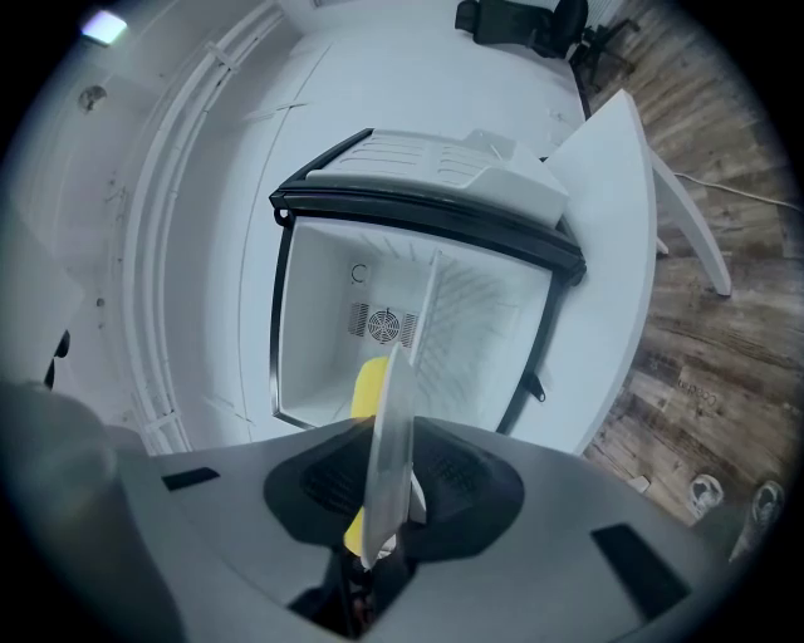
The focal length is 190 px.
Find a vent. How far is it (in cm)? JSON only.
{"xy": [358, 313], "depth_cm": 49.8}
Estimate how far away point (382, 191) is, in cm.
20.6
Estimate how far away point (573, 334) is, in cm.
22.3
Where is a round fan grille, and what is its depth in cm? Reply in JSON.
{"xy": [383, 324], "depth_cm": 48.9}
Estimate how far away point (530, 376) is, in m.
0.273
